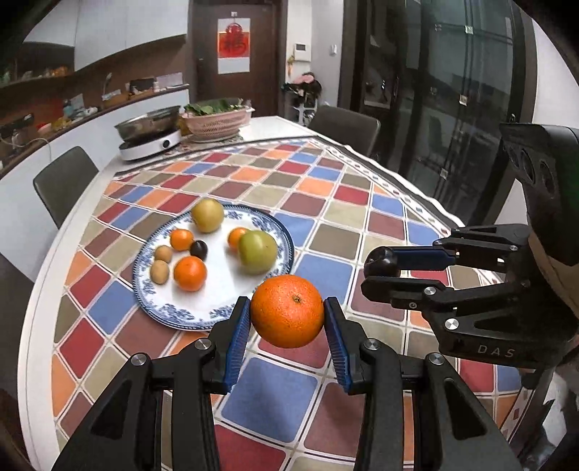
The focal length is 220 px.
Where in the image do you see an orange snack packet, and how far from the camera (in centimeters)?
No orange snack packet in view, so I can't say.

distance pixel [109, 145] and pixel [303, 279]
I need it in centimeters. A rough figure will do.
About 209 cm, straight-line.

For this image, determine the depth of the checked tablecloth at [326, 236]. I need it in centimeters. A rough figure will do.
Estimated at 33 cm.

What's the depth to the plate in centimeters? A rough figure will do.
I'd say 21 cm.

